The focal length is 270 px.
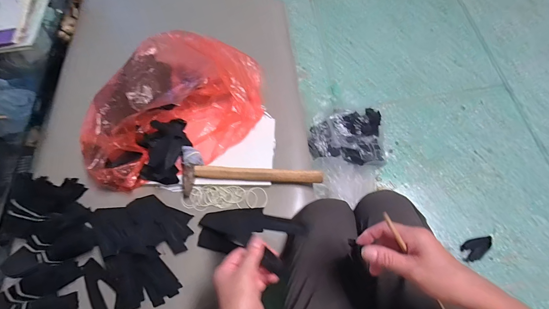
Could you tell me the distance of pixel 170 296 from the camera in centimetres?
51.6

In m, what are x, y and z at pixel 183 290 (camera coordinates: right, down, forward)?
(-0.173, 0.258, 0.518)

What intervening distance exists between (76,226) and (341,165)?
27.83 inches

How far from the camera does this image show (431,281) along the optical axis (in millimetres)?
283

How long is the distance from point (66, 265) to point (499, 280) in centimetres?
115.4

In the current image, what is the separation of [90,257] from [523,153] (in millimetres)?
1427

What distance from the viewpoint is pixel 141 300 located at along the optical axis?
0.513 meters

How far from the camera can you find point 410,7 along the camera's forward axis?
1352 mm

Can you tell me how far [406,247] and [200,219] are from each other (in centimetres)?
40.6

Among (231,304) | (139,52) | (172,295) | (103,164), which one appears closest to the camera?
(231,304)

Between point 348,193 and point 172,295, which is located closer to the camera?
point 172,295

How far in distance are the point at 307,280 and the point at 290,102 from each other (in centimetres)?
45.7

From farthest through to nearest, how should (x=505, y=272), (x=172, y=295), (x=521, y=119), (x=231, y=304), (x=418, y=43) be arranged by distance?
(x=418, y=43) → (x=521, y=119) → (x=505, y=272) → (x=172, y=295) → (x=231, y=304)

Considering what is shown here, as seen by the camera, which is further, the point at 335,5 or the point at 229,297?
the point at 335,5

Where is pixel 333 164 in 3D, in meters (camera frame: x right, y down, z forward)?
(0.197, 0.034, 0.879)

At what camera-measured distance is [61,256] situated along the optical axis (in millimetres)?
513

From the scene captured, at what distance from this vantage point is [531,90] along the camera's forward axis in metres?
1.141

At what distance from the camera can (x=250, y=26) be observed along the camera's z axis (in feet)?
2.979

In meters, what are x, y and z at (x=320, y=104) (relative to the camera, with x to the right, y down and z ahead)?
(0.180, -0.194, 1.047)

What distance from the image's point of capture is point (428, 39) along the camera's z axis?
1.268 m

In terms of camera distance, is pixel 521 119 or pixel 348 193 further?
pixel 521 119

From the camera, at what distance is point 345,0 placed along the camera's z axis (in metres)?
1.389

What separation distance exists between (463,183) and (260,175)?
80.7 cm
